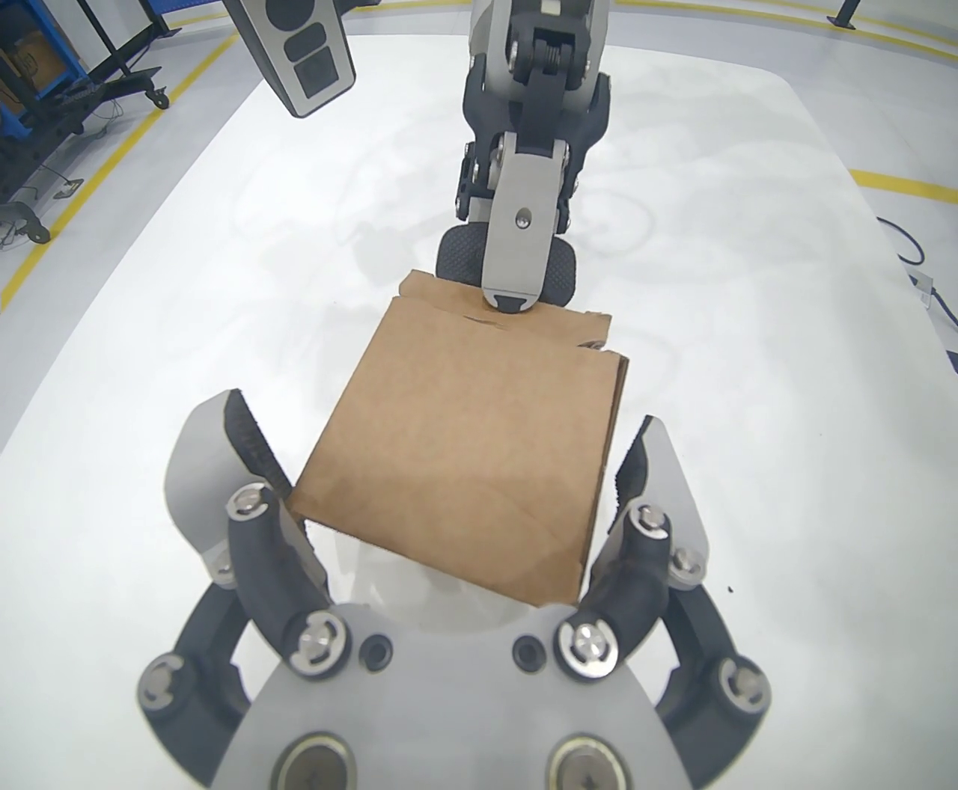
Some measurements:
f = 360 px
A gripper closing on the carton at pixel (463, 478) needs an opening of about 0.086 m.
The carton at pixel (463, 478) is at a depth of 0.105 m.
